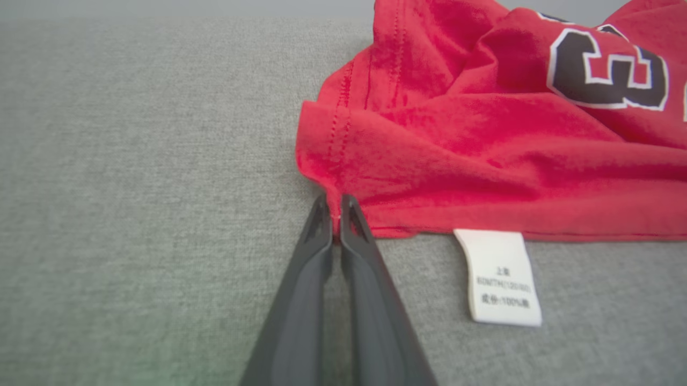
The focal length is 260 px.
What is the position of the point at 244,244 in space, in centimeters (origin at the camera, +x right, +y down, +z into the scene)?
(-3.4, 2.1, 9.1)

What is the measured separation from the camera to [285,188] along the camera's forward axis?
10.6 cm

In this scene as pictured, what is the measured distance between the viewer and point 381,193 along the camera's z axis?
103mm

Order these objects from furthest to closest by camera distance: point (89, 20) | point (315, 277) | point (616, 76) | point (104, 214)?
point (89, 20)
point (616, 76)
point (104, 214)
point (315, 277)

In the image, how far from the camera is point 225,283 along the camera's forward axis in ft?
0.271

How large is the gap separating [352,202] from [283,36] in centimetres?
17.0

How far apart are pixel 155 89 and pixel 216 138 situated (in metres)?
0.058

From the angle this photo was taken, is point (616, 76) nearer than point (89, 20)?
Yes

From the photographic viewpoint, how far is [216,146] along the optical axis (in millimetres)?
117

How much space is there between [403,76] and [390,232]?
3.58 inches

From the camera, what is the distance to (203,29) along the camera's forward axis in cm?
20.1

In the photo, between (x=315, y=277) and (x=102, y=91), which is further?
(x=102, y=91)

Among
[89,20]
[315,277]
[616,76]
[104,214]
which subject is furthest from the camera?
[89,20]

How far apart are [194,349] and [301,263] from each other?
0.129ft

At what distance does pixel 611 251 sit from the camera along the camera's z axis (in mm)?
103

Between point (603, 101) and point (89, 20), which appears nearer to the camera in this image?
point (603, 101)

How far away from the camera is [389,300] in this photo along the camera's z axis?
0.206 feet

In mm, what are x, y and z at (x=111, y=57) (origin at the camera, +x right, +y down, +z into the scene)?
(-150, -83, 163)

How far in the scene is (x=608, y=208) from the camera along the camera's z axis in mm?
106

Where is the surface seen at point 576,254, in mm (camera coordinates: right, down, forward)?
(92, 27, 100)

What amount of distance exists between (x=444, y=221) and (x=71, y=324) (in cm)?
12.4

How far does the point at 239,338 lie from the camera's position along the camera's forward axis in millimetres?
74

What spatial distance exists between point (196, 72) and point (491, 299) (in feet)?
0.606
